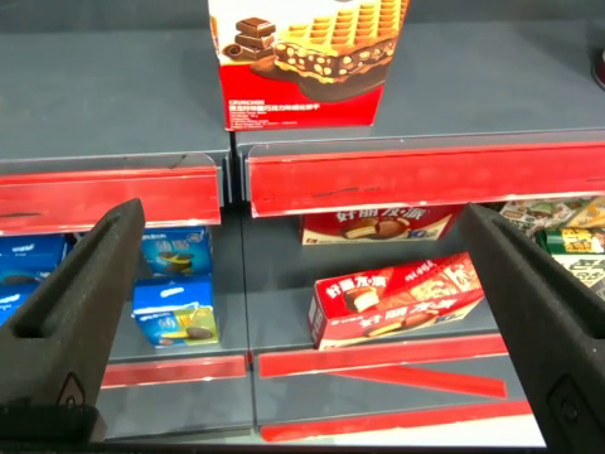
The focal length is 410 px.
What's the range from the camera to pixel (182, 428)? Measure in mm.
813
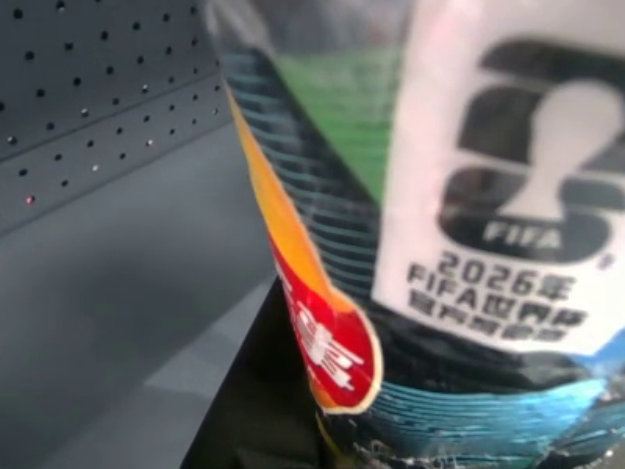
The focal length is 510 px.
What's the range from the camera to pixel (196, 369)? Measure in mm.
323
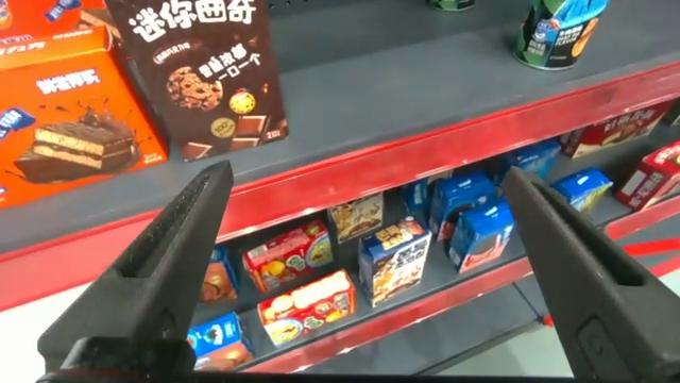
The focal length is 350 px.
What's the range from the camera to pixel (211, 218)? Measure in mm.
109
